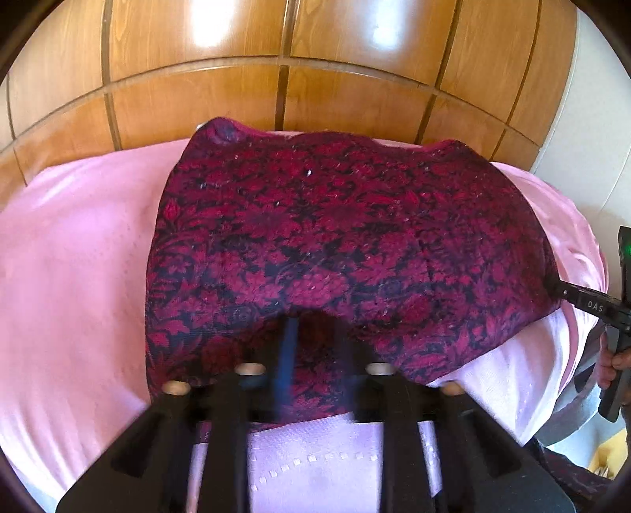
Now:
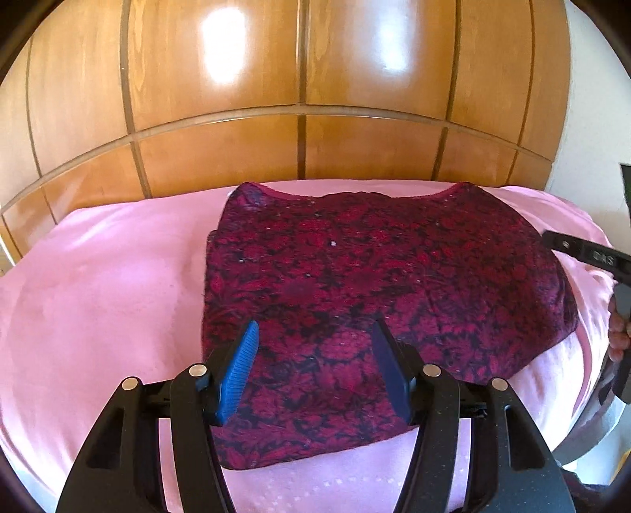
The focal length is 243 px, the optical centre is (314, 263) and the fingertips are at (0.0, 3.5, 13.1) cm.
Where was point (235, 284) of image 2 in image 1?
[192, 211]
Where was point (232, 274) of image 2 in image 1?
[190, 201]
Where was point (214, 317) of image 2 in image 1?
[163, 246]
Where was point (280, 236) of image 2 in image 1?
[250, 164]
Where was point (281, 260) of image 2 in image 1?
[247, 187]
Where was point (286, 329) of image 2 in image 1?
[247, 264]
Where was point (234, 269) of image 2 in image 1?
[193, 195]
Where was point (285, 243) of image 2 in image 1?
[254, 170]
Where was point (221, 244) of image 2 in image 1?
[182, 170]
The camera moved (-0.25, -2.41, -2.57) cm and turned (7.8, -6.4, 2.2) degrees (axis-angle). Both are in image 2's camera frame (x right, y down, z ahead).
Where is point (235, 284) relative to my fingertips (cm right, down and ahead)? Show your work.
Match in image 1: (192, 211)
Lens distortion: too large to triangulate
Depth ≈ 16.0 cm
Right of the camera ≈ -5.4 cm
Down from the camera ≈ 1.4 cm
From the fingertips = (right, down, depth) - fingertips = (-5.4, 1.4, 16.0) - (0.0, 3.5, 13.1) = (-5.4, -2.1, 2.9) cm
Between the fingers? no
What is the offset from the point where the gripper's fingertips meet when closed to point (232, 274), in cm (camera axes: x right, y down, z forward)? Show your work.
Match in image 1: (190, 201)
Lens distortion: too large to triangulate
Depth ≈ 16.6 cm
Right of the camera ≈ -5.8 cm
Down from the camera ≈ 0.8 cm
From the fingertips = (right, down, depth) - fingertips = (-5.8, 0.8, 16.6) - (0.0, 3.5, 13.1) = (-5.8, -2.7, 3.5) cm
Between the fingers? no
